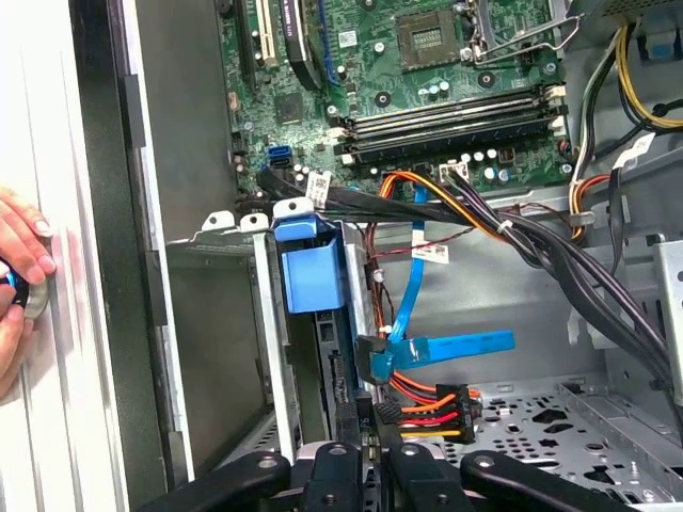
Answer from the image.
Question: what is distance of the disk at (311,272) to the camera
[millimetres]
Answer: 177 millimeters

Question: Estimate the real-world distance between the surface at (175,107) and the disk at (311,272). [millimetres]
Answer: 133 millimeters

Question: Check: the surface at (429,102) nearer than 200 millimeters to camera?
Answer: no

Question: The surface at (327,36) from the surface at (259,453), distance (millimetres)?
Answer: 302 millimeters

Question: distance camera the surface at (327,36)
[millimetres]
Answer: 317 millimeters

